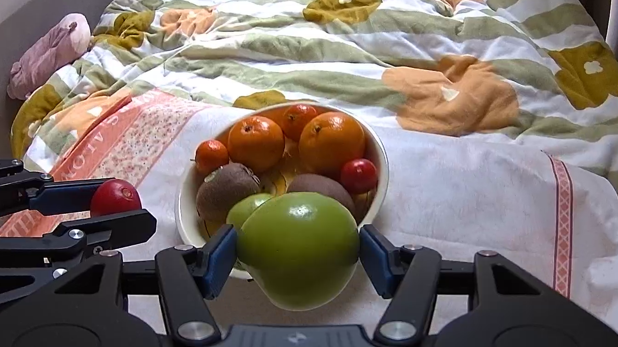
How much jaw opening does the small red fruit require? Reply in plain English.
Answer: I'd say 31 millimetres.
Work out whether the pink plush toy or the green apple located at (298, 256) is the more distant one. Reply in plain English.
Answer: That would be the pink plush toy.
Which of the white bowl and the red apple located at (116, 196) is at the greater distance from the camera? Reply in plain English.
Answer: The white bowl is more distant.
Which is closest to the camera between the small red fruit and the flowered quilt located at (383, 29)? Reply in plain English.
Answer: The small red fruit, by the look of it.
